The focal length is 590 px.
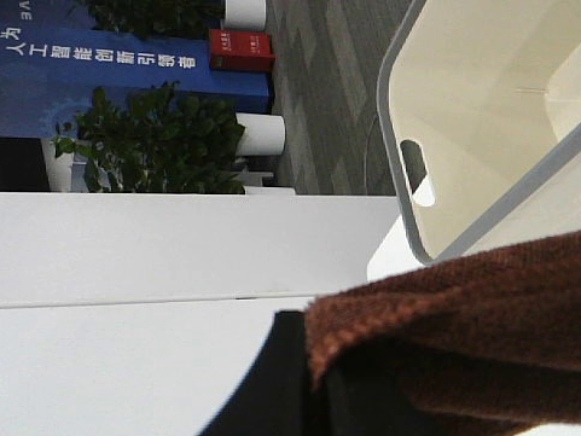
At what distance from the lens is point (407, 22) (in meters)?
0.621

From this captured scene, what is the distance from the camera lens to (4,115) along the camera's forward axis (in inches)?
186.21

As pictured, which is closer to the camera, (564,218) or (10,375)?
(564,218)

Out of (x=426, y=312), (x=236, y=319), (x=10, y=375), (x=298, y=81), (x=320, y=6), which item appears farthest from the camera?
(x=298, y=81)

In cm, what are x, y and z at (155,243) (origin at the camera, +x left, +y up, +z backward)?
(29.3, -5.5, -130.7)

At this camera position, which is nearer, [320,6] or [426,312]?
[426,312]

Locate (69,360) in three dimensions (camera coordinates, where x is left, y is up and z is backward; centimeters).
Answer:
(39.1, -25.2, -108.5)

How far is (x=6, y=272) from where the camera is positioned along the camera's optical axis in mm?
1180

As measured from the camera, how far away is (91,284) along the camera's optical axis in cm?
119.6

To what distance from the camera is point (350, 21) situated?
3250mm

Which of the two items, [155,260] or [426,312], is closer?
[426,312]

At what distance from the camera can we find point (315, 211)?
1.489 meters

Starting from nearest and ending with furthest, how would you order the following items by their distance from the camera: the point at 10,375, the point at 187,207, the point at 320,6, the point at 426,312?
1. the point at 426,312
2. the point at 10,375
3. the point at 187,207
4. the point at 320,6

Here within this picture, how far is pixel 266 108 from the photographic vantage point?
509.7 centimetres

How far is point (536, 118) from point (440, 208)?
18.8 cm

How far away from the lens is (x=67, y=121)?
4.869 metres

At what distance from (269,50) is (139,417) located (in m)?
4.359

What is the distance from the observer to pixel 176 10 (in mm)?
5013

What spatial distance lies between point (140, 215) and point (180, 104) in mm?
3470

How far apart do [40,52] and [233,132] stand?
5.268 feet

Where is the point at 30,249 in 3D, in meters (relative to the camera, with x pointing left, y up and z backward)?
(0.525, -0.063, -1.233)

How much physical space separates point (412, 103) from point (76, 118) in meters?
4.335

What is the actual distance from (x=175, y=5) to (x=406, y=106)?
187.22 inches
